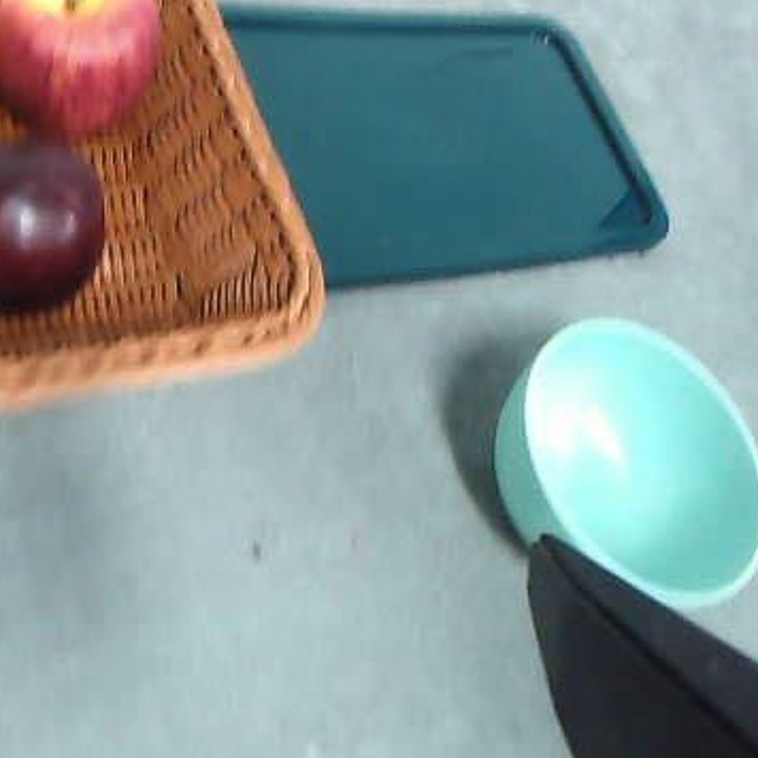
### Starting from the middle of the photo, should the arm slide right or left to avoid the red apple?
Right

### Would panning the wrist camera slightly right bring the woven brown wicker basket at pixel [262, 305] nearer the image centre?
No

